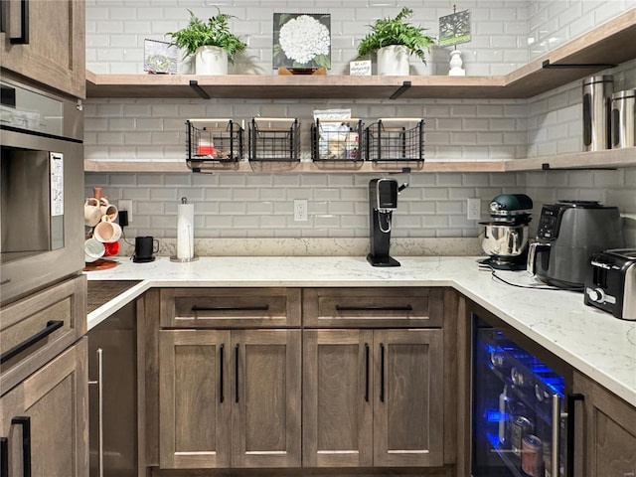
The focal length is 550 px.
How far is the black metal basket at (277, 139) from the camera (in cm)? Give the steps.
Edge pixels: (248, 139), (300, 139)
Actual size ≈ 26.7 cm
Apparent size = 300 - 248 = 52 px
Depth = focal length * actual size / apparent size = 550 * 26.7 / 52 = 282.4 cm
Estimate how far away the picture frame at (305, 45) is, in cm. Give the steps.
Edge pixels: (272, 41), (330, 41)
Actual size ≈ 28.5 cm
Apparent size = 330 - 272 = 58 px
Depth = focal length * actual size / apparent size = 550 * 28.5 / 58 = 270.3 cm
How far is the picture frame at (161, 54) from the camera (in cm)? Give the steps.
Edge pixels: (160, 40), (160, 73)
Actual size ≈ 16.1 cm
Apparent size = 73 - 40 = 33 px
Depth = focal length * actual size / apparent size = 550 * 16.1 / 33 = 268.3 cm
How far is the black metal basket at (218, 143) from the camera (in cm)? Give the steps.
Edge pixels: (186, 143), (244, 143)
Actual size ≈ 29.6 cm
Apparent size = 244 - 186 = 58 px
Depth = focal length * actual size / apparent size = 550 * 29.6 / 58 = 280.7 cm
